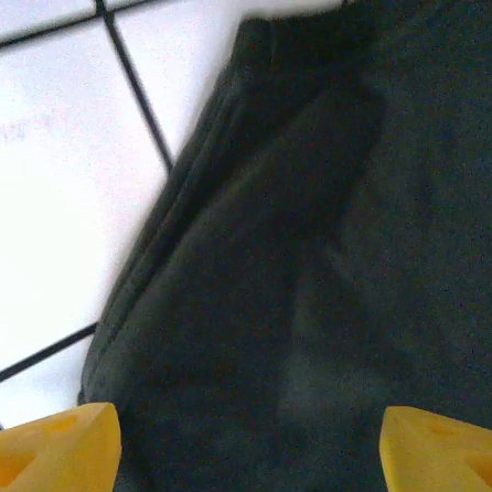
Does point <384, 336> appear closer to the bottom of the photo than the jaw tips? no
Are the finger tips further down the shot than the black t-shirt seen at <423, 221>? yes
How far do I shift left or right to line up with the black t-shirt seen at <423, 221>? right by 3.4 in
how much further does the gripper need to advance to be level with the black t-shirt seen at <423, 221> about 5.2 in
